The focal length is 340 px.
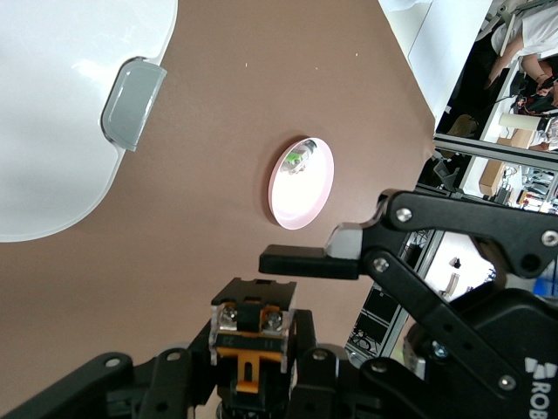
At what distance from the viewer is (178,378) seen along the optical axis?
3.91 inches

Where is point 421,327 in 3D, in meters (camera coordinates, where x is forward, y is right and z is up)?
(0.146, 0.061, -0.050)

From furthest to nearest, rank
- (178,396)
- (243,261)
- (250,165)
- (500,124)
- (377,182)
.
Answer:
(500,124)
(377,182)
(243,261)
(250,165)
(178,396)

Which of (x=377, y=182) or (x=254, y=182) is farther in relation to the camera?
(x=377, y=182)

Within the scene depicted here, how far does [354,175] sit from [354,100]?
18.1 centimetres

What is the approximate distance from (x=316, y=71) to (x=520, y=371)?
1.875 ft

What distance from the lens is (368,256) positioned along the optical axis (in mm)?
150

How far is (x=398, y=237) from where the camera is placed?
0.150 m

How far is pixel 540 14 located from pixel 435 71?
1.397m

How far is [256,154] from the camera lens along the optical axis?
1.846ft

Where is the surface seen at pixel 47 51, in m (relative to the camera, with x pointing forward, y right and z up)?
(0.197, -0.138, 0.095)

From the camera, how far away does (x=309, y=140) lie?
62.2cm

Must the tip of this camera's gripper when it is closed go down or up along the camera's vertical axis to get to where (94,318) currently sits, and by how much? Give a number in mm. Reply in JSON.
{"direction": "down", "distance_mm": 75}

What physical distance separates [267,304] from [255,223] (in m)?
0.492

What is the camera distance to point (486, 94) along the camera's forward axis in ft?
6.118

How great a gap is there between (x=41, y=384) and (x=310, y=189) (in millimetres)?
521

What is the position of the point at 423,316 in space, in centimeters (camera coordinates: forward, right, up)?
(14.2, 6.0, -4.4)

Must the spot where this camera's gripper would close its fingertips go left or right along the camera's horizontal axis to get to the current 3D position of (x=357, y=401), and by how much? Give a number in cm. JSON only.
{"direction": "right", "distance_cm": 3.4}

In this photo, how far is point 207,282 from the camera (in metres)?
0.573

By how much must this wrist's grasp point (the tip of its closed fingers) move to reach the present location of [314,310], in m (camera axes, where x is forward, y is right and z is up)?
(0.736, 0.097, -0.196)

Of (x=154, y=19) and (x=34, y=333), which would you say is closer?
(x=154, y=19)

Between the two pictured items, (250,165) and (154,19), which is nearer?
(154,19)

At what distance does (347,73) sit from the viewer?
2.213ft

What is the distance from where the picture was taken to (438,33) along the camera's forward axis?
0.922 metres

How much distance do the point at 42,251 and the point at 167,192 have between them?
159 mm

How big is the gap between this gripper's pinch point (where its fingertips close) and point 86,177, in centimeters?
16.9

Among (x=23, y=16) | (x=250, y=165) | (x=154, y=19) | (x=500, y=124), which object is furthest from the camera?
(x=500, y=124)
